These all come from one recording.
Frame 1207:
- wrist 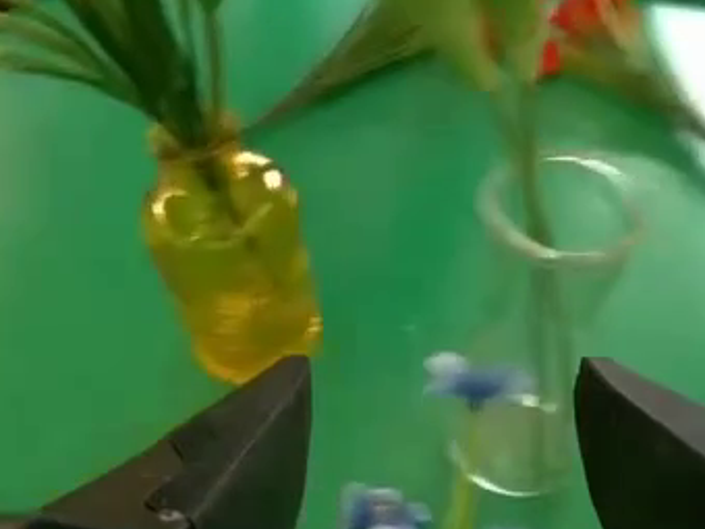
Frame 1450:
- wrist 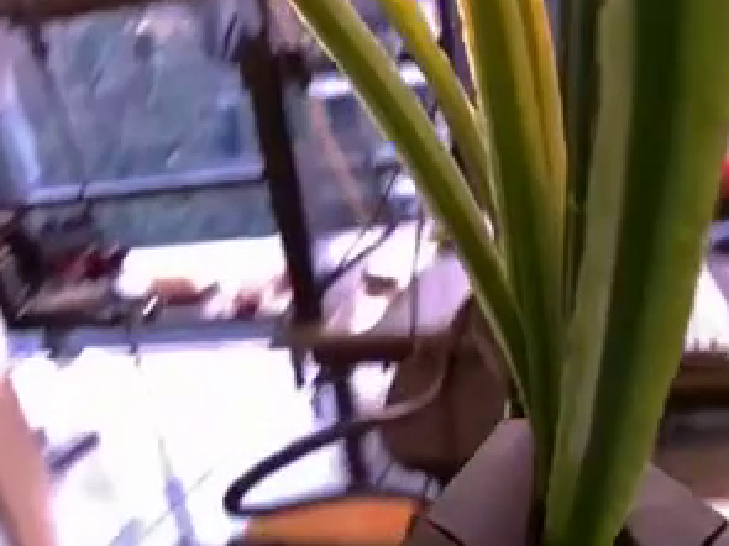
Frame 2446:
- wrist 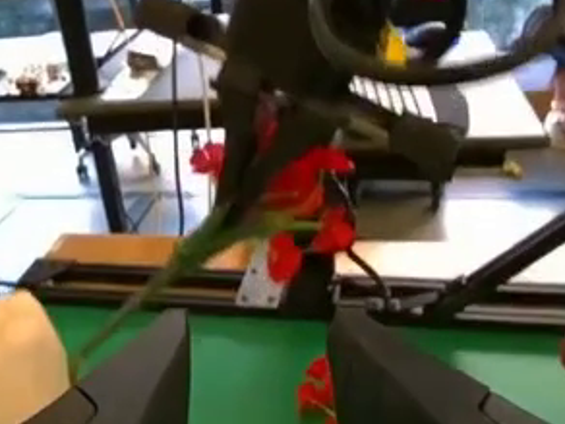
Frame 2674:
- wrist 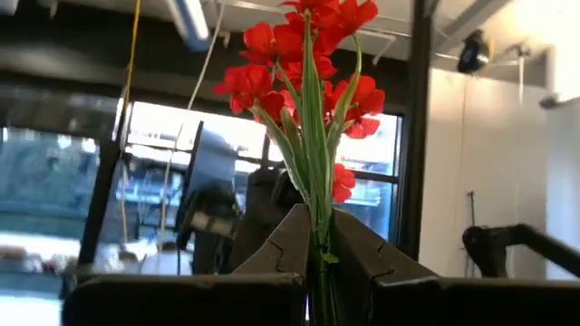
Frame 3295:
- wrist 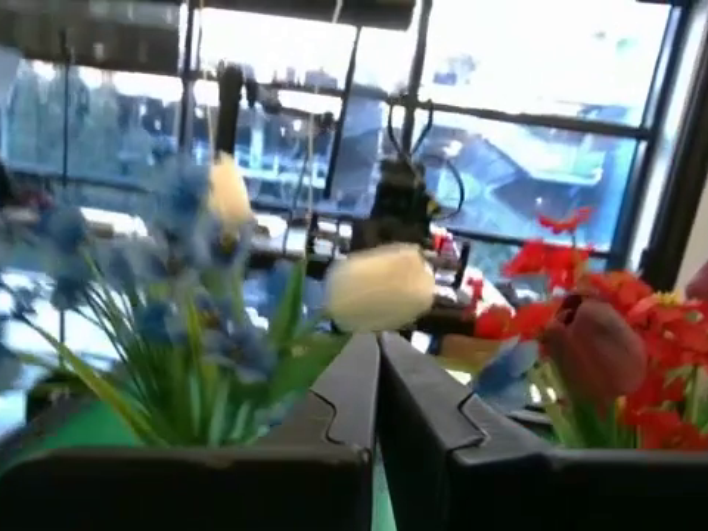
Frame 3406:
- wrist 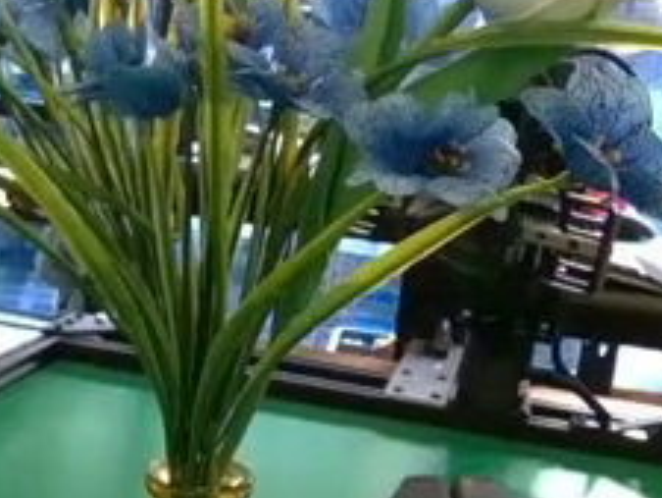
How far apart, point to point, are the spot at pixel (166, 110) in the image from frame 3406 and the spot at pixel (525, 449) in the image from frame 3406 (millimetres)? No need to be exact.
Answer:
576 millimetres
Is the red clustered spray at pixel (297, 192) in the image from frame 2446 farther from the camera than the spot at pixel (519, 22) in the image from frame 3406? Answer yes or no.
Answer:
yes
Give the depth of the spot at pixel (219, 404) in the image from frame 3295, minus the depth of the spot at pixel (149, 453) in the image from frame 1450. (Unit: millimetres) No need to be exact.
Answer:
-3247 millimetres
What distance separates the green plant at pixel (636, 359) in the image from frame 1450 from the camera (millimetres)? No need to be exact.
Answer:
65 millimetres
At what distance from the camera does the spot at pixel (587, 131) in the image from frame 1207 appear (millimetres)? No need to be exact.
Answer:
448 millimetres
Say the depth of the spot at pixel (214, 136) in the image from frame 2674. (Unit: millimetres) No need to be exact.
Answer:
1007 millimetres
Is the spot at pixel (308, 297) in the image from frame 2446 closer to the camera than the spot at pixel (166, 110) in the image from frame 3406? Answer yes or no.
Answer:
no
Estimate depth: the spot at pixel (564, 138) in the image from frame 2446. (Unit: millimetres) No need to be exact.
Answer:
3053 millimetres
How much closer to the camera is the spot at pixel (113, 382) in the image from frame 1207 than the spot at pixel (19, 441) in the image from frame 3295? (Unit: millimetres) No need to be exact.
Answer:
171 millimetres
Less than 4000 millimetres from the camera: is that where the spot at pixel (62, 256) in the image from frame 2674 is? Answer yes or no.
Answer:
yes
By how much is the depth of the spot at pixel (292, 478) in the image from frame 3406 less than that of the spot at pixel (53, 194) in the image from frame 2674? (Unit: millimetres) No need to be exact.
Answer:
2288 millimetres
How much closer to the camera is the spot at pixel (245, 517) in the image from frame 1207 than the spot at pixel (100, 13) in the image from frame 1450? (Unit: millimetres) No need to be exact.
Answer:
3745 millimetres
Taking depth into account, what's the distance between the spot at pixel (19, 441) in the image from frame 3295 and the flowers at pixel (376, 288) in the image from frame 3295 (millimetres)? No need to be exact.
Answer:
536 millimetres
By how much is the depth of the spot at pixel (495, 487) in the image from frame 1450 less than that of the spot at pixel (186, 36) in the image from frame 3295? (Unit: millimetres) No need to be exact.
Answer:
2843 millimetres
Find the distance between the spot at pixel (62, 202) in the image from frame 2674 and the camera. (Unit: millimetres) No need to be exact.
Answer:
2940 millimetres
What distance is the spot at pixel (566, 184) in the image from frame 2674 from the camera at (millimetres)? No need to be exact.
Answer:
2159 millimetres
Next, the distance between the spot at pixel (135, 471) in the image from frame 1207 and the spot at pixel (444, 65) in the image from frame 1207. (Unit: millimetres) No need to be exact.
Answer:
486 millimetres
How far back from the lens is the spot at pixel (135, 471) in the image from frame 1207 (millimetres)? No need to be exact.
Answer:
68 millimetres
